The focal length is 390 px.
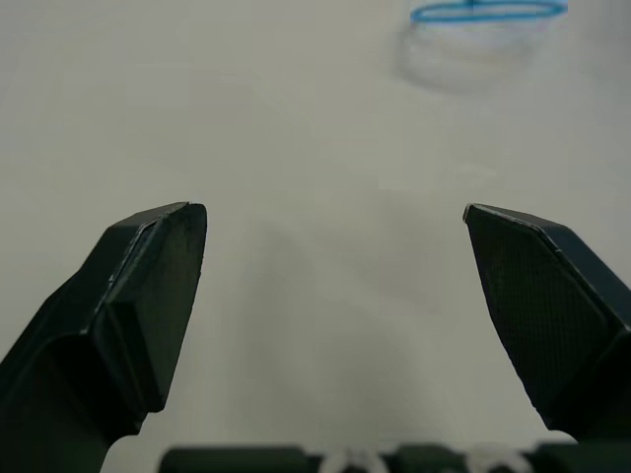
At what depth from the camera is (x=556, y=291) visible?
64mm

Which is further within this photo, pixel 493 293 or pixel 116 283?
pixel 493 293

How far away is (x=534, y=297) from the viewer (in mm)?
70

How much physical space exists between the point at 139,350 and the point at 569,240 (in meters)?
0.075

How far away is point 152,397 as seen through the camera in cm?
6.7

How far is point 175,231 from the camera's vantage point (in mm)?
74

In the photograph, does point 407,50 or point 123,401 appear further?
point 407,50

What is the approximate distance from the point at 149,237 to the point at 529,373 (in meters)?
0.073

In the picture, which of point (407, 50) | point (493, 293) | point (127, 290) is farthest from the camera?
point (407, 50)

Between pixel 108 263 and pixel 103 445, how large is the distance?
1.17 inches

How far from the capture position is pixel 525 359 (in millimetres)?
72

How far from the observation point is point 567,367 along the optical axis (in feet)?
0.205

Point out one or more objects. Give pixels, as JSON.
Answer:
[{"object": "net", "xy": [489, 13]}]

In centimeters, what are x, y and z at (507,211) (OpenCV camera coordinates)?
(4.4, -0.5, 8.8)

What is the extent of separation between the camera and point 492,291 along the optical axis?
0.279ft

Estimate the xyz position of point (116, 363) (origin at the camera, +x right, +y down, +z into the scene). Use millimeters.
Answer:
(-30, 20, 58)

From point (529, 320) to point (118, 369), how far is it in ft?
0.234

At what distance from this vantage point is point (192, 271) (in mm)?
88
